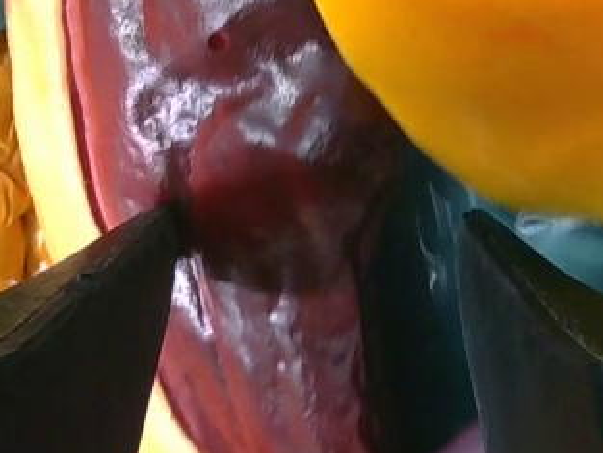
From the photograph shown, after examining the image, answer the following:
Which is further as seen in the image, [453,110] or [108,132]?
[108,132]

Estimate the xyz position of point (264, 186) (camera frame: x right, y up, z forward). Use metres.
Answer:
(-0.006, 0.007, 0.133)

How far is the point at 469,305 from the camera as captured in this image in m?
0.129

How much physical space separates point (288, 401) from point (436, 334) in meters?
0.038

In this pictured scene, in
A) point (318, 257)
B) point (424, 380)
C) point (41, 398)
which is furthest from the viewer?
point (424, 380)

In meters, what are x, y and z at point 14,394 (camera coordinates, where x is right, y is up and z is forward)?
(-0.029, -0.017, 0.081)

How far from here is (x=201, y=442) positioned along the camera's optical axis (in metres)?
0.185

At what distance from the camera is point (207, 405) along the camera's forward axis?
0.174 meters

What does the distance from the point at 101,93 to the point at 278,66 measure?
36mm

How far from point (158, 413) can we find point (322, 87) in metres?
0.100

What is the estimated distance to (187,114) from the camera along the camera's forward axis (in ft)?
0.431

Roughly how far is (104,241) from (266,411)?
0.190ft

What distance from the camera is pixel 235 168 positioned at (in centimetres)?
13.3

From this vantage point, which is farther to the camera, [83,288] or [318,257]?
[318,257]

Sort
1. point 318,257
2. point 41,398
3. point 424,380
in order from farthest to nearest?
point 424,380, point 318,257, point 41,398

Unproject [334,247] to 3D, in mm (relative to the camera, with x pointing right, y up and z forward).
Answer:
(6, -3, 136)

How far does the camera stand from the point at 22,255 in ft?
0.600

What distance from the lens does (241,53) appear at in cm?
12.1

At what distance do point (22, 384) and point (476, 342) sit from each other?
0.070m

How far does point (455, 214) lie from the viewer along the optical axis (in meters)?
0.156

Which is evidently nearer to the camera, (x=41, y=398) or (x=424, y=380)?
(x=41, y=398)

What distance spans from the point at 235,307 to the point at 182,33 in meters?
0.055

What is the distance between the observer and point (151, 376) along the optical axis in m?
0.134
